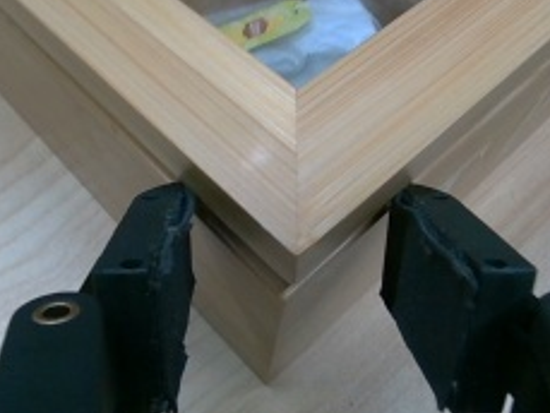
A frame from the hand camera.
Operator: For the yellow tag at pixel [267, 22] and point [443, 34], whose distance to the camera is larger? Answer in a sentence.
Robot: Between the yellow tag at pixel [267, 22] and point [443, 34], the object deeper in the scene is the yellow tag at pixel [267, 22].
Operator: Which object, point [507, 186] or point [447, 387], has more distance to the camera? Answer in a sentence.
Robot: Of point [507, 186] and point [447, 387], the one farther from the camera is point [507, 186].
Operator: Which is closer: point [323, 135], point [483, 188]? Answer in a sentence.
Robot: Between point [323, 135] and point [483, 188], the one more in the foreground is point [323, 135].
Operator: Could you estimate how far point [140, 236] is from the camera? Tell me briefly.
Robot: The distance from the camera to point [140, 236] is 8.3 cm.
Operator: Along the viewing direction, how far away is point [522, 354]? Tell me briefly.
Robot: The distance from the camera to point [522, 354] is 7.7 cm.
